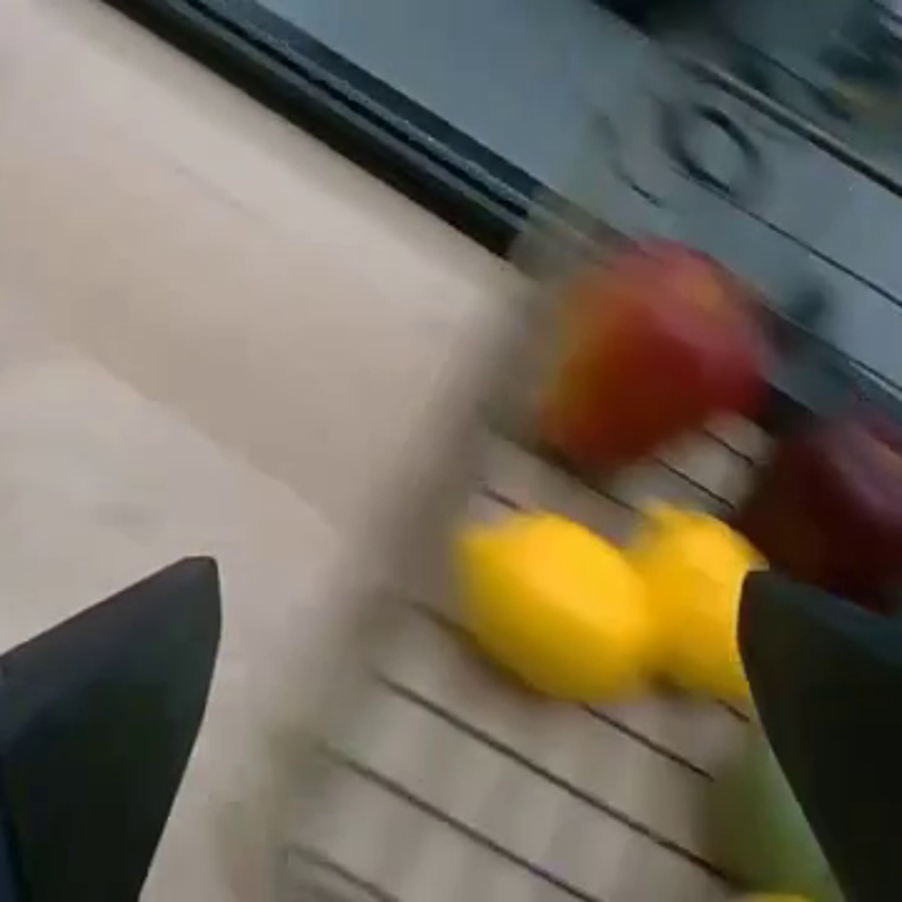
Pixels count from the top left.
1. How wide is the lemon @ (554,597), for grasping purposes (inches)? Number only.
2.3
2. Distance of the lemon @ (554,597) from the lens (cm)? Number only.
25.7
